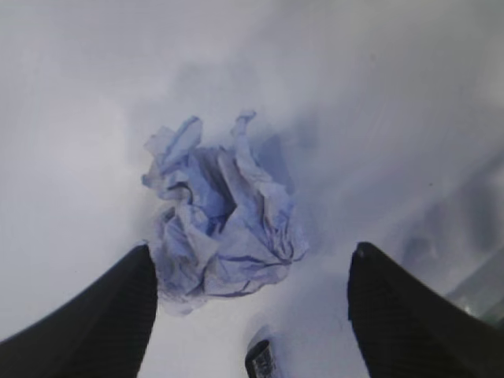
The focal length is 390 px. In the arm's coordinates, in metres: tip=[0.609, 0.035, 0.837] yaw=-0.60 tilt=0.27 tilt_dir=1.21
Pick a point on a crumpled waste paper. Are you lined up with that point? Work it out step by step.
Crumpled waste paper: at (221, 229)
Going straight down, the gripper lands at: (250, 248)
Gap right in the image ≈ -0.010 m
Gap up in the image ≈ 0.007 m
Image right, in the arm's axes = (cos(yaw), sin(yaw)) = (cos(-0.60), sin(-0.60)) = (0.825, -0.565)
Image up, in the arm's axes = (-sin(yaw), cos(yaw)) = (0.565, 0.825)
Move = gap right * image right + gap up * image up = -0.010 * (0.825, -0.565) + 0.007 * (0.565, 0.825) = (-0.004, 0.011) m
New position = tip + move = (0.609, 0.035) + (-0.004, 0.011) = (0.605, 0.046) m
Length of the move = sqrt((-0.004)^2 + 0.011^2) = 0.012 m
Lined up (within 0.02 m)? 0.012 < 0.02, so yes
